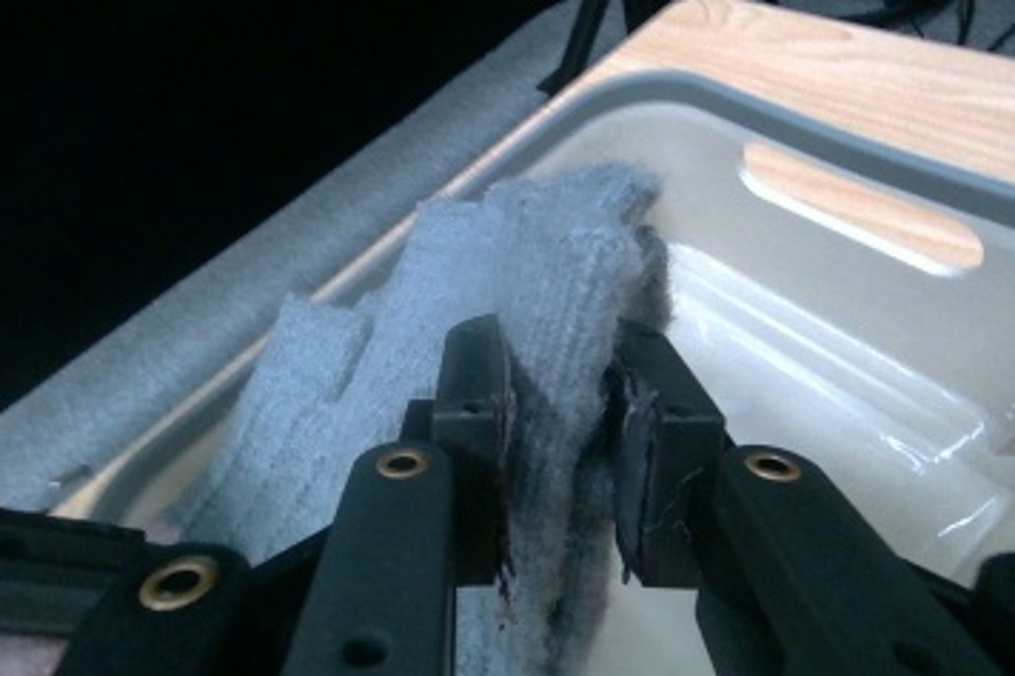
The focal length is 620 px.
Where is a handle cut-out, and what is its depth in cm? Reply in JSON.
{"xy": [865, 209], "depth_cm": 20.1}
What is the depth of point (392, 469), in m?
0.071
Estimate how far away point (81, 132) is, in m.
1.030
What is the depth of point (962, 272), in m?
0.185
